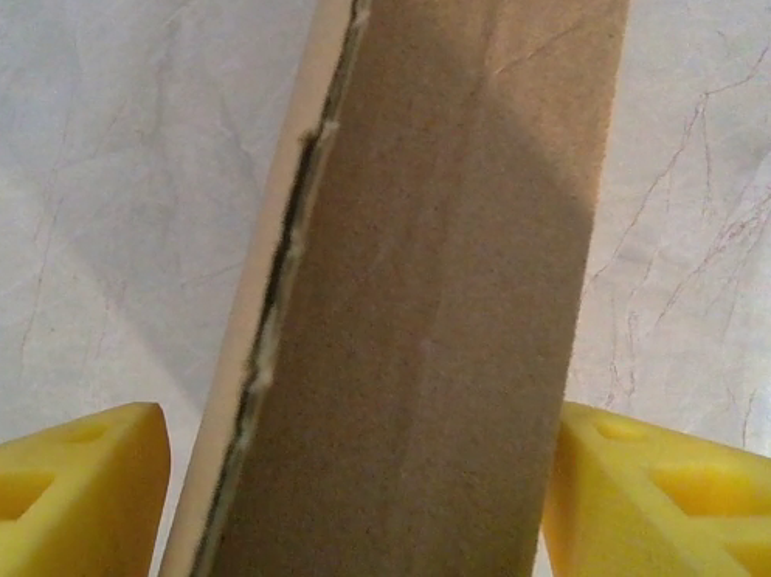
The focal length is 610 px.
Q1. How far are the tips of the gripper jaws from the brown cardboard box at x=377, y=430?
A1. 2.6 cm

